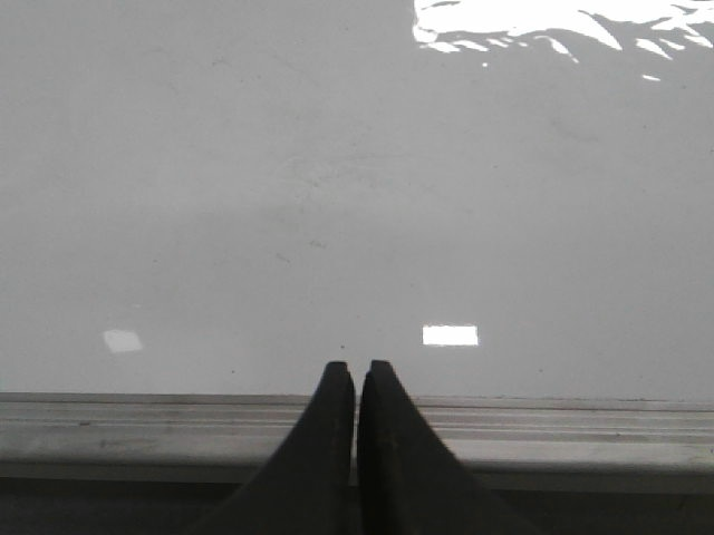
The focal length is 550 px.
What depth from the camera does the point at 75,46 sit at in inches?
7.93

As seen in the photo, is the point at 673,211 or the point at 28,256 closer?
the point at 673,211

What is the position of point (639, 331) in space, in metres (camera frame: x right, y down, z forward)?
(0.089, 0.027, 0.175)

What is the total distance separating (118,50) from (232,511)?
0.601 feet

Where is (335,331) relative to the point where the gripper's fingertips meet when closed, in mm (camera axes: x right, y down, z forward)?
(-7, -4, 68)

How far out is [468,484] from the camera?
0.073m

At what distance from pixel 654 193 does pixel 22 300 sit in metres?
0.217

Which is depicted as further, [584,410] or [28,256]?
[28,256]

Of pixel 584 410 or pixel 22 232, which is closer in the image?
pixel 584 410

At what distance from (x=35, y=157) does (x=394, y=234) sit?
13.2 cm

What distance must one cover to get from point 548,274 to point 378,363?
89 mm

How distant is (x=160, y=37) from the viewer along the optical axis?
0.199m

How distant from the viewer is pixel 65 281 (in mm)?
195

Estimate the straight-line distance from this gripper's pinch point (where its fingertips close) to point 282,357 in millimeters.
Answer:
74

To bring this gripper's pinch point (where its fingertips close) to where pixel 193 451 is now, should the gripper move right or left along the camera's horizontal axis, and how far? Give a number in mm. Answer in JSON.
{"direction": "left", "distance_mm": 53}

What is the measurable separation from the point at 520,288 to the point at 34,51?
0.192 metres

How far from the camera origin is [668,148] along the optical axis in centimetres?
17.9

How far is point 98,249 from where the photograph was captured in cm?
19.5

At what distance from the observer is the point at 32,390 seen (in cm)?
19.3

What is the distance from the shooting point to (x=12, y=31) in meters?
0.204

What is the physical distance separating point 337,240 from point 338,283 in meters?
0.015

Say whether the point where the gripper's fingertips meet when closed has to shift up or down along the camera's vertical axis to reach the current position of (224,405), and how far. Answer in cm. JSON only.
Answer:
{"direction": "down", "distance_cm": 2.1}

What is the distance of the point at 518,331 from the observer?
0.179 m

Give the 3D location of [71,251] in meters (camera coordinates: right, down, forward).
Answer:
(-0.101, 0.002, 0.196)

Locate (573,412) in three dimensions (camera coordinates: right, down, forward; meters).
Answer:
(0.068, 0.053, 0.175)
